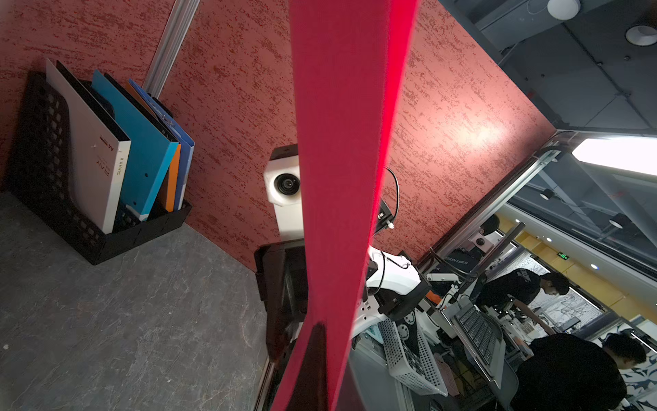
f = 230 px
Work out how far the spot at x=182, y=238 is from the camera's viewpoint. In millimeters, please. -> Looks like 731 mm.
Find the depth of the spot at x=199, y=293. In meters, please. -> 0.638 m, roughly.
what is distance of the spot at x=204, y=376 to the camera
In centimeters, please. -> The spot at x=204, y=376 sits about 50.9 cm away.
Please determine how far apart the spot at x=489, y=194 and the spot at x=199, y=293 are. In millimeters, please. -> I get 914 mm.
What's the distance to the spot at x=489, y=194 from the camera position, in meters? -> Close to 0.735 m.
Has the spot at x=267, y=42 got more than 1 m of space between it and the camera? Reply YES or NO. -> NO
